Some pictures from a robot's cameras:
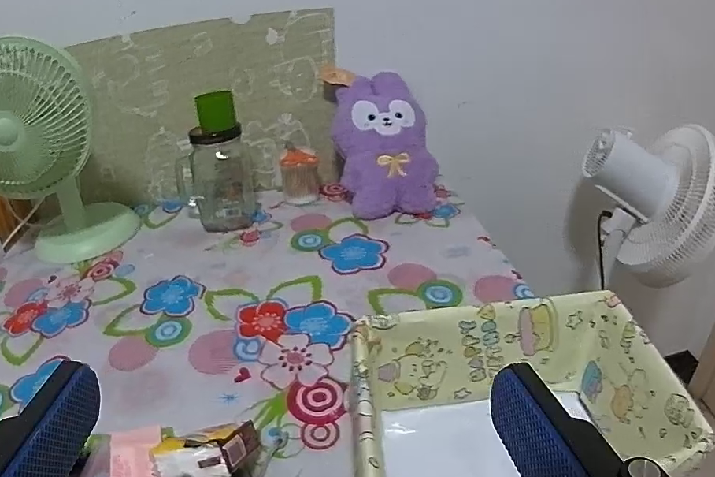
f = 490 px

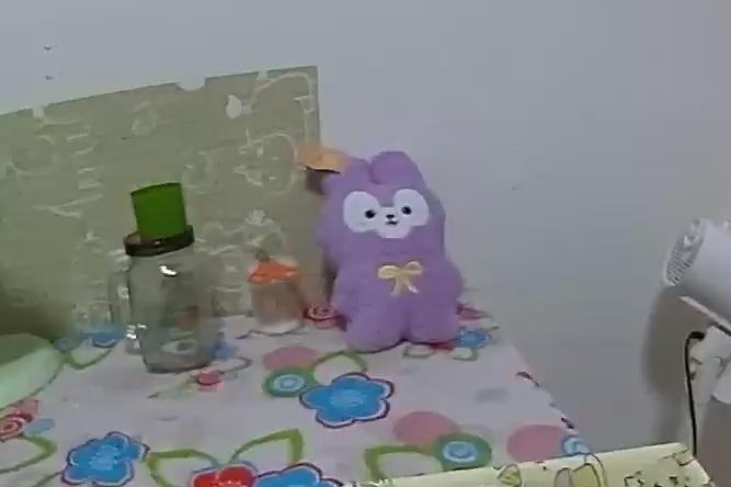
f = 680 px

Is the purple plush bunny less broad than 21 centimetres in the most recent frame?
yes
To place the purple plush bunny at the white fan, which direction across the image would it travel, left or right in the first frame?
right
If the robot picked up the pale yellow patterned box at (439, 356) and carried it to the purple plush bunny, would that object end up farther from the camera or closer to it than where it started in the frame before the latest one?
farther
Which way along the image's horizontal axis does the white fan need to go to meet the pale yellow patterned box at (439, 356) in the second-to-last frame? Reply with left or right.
left
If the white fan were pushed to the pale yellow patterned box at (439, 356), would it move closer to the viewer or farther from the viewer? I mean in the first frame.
closer
